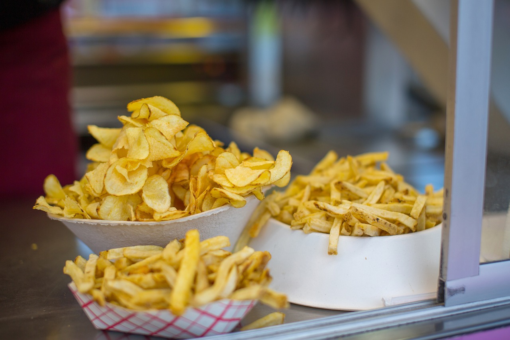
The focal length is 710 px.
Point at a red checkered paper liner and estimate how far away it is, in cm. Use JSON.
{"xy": [165, 319], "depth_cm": 59.1}
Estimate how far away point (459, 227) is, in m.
0.636
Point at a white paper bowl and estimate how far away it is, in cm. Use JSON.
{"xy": [161, 229], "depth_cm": 65.5}
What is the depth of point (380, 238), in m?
0.701
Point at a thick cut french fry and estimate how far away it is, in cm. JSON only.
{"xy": [185, 273], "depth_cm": 57.1}
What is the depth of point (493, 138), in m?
0.642
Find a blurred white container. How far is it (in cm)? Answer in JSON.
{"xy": [350, 267], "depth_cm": 69.7}
